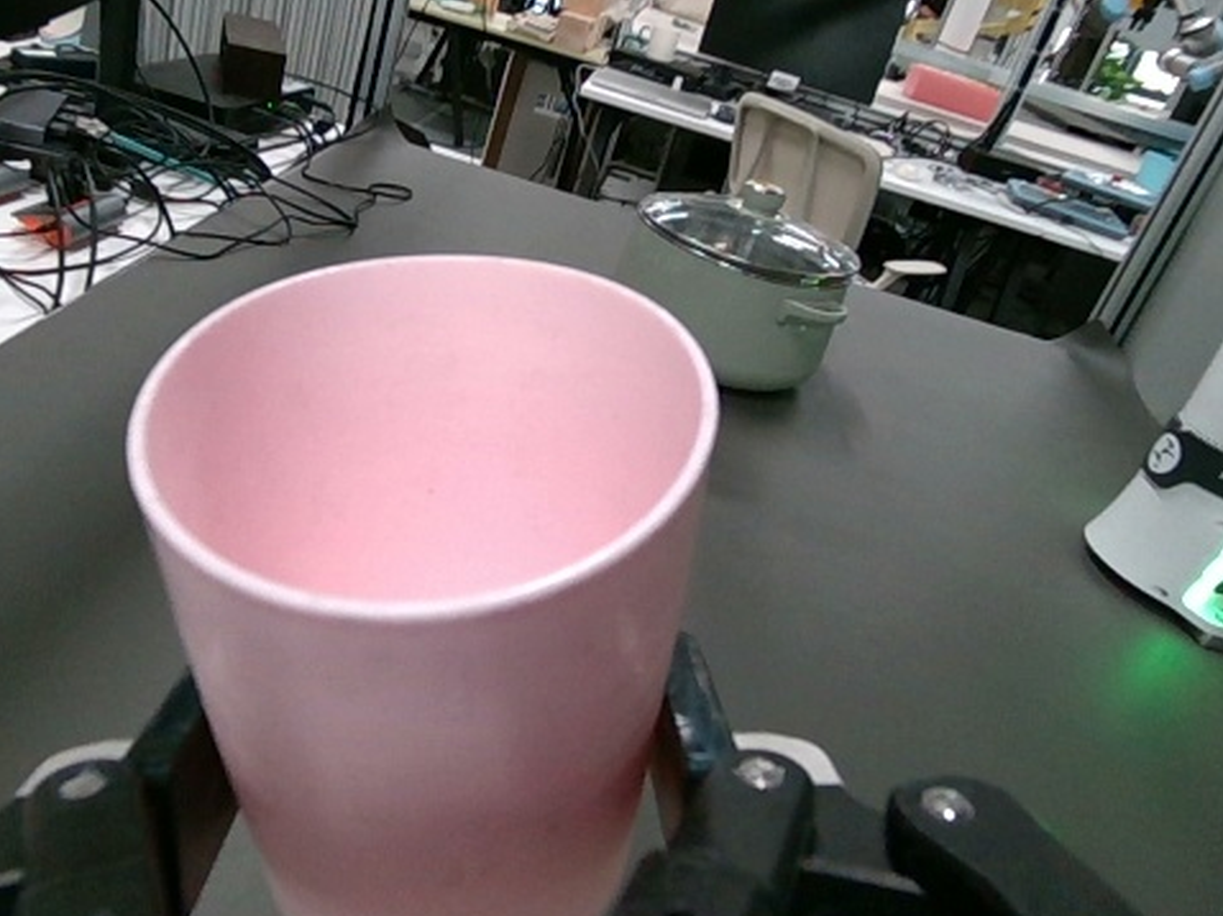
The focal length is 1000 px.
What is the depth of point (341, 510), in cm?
15.6
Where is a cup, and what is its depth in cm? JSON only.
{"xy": [428, 541], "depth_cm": 16.6}
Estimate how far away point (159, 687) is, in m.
0.508
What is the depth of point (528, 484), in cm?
15.9
